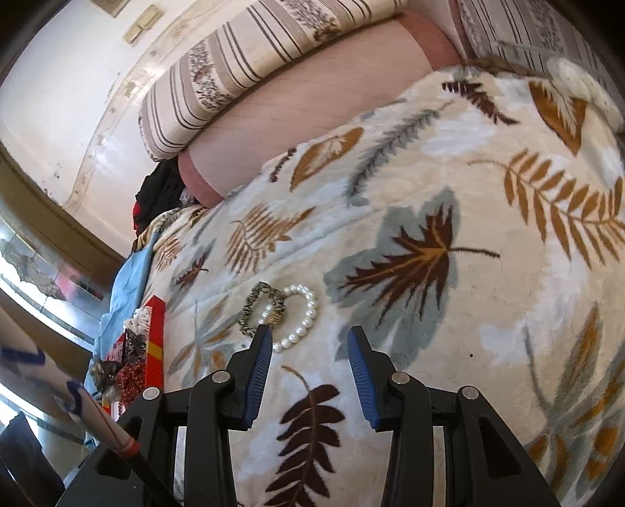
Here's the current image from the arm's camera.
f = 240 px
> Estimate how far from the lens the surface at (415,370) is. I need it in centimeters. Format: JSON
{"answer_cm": 13.5}
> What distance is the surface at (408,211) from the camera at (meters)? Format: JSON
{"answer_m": 0.211}
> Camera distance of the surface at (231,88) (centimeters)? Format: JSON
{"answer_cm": 37.7}
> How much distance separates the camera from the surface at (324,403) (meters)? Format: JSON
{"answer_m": 0.155}
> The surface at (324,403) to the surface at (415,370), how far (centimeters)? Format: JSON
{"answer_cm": 6.9}
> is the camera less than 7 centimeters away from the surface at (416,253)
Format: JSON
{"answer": false}
